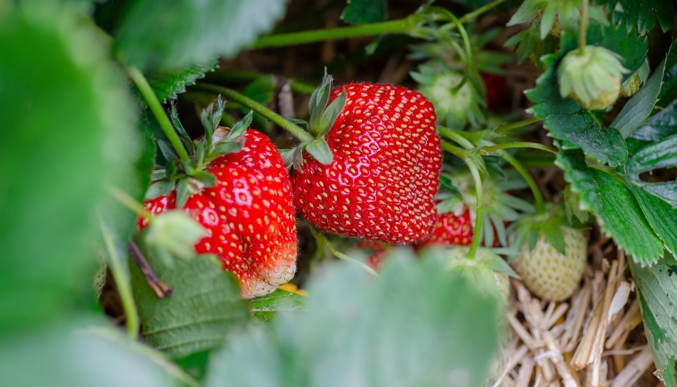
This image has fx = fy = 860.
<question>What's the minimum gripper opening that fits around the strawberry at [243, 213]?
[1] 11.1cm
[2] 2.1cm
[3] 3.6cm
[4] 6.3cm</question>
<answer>3</answer>
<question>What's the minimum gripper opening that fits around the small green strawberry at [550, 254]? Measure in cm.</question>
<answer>2.3cm</answer>
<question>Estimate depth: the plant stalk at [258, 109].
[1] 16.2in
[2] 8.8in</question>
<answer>2</answer>
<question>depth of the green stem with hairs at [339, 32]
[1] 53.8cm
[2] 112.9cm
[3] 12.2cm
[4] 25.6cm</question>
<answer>4</answer>
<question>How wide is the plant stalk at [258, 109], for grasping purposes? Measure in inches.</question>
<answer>0.1in</answer>
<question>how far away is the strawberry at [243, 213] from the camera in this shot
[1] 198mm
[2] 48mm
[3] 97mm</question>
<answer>1</answer>
